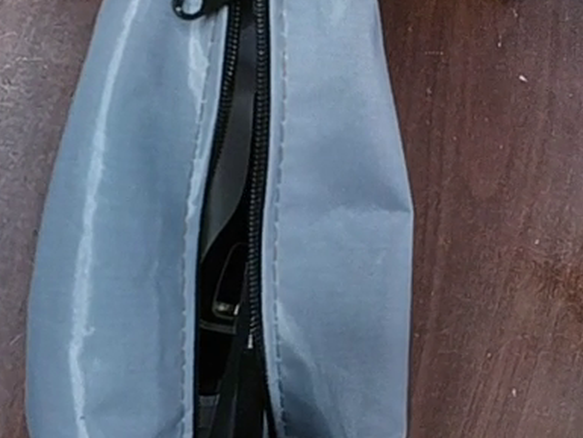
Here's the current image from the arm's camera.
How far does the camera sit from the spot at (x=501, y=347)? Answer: 23.1 centimeters
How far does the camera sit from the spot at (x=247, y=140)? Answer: 10.4 centimeters
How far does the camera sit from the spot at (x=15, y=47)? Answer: 16.8 centimeters
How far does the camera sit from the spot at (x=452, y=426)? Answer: 21.9 centimeters
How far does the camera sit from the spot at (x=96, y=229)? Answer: 9.4 centimeters
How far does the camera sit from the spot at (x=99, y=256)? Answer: 9.3 centimeters
